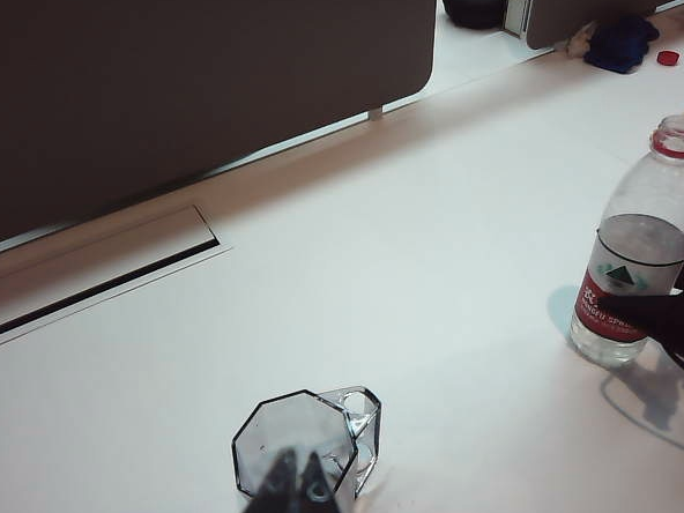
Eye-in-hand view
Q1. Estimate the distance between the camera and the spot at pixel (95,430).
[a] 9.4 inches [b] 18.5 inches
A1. b

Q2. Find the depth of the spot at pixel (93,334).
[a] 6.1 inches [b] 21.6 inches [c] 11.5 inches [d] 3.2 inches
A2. b

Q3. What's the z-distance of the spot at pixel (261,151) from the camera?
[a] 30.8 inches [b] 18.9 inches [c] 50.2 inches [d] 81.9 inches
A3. a

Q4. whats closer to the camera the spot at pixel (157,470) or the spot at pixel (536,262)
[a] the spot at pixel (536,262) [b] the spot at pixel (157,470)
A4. b

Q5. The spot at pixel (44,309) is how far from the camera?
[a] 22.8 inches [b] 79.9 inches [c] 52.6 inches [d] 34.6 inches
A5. a

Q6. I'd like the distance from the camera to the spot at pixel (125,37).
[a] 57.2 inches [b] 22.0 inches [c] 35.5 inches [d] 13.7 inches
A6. b

